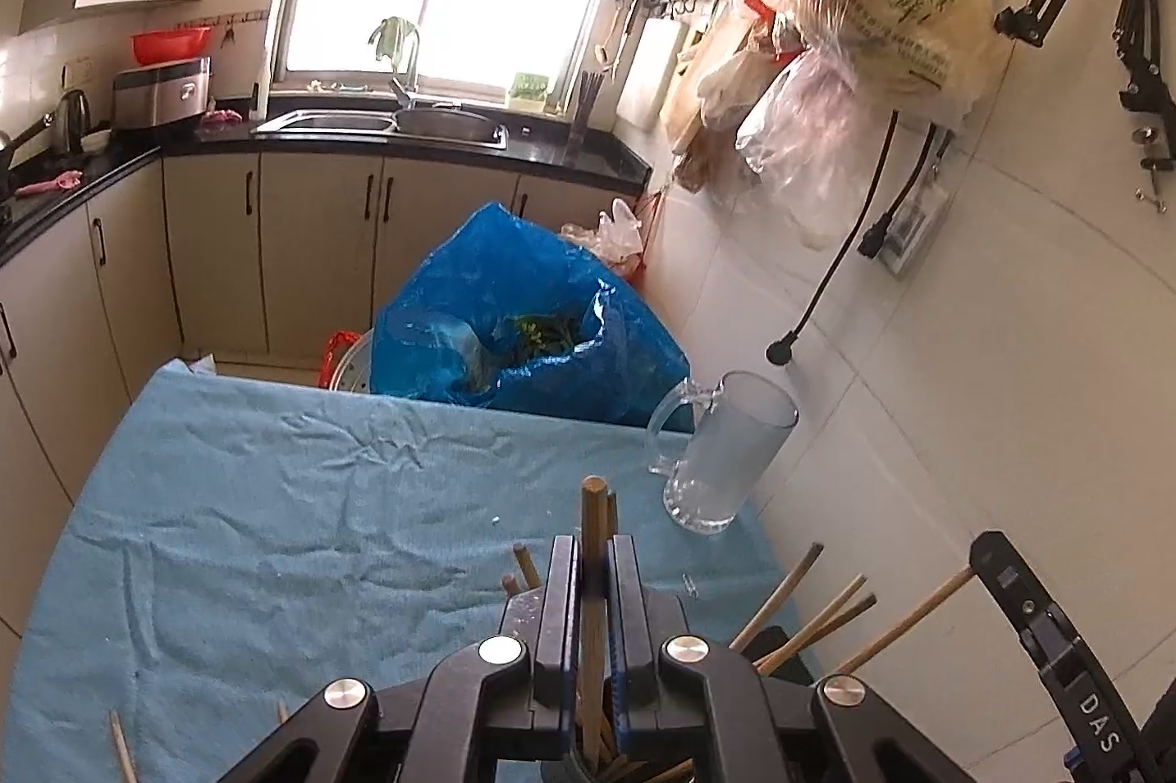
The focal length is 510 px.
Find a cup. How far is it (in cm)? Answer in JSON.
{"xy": [746, 421], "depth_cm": 41.2}
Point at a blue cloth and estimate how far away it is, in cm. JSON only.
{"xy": [258, 543], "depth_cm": 33.9}
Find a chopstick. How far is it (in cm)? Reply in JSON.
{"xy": [965, 575], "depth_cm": 15.7}
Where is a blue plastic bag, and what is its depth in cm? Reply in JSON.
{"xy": [450, 335], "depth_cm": 70.8}
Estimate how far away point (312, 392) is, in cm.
48.0
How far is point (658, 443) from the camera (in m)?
0.58
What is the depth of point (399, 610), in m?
0.34
